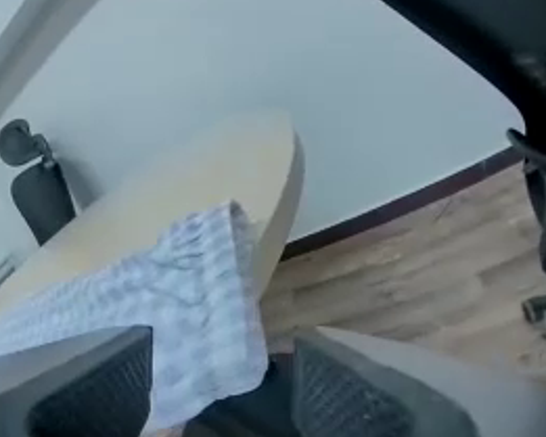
By my estimate, pixel (473, 289) is 87.9 cm from the camera.
The picture puts pixel (206, 34) at a depth of 92.4 cm.
Pixel (473, 289) and pixel (206, 34) sit about 114.8 cm from each other.
The distance from the camera to pixel (124, 136) is 117.4 cm.
From where the picture was taken, pixel (147, 128) is about 114.4 cm away.
Checking pixel (63, 308) against pixel (390, 95), the one with less depth is pixel (63, 308).
